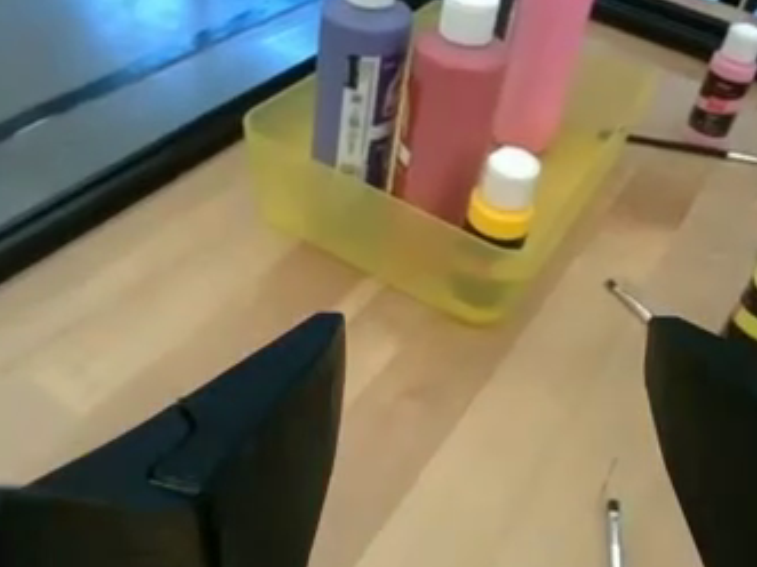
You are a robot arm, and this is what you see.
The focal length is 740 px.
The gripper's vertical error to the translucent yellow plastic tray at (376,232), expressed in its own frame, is 9.1 cm down.
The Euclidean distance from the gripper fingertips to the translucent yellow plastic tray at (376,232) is 29.9 cm.
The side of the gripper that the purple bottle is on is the left.
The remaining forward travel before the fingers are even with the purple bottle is 29.4 cm.
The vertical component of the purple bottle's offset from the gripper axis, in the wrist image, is 1.6 cm up.
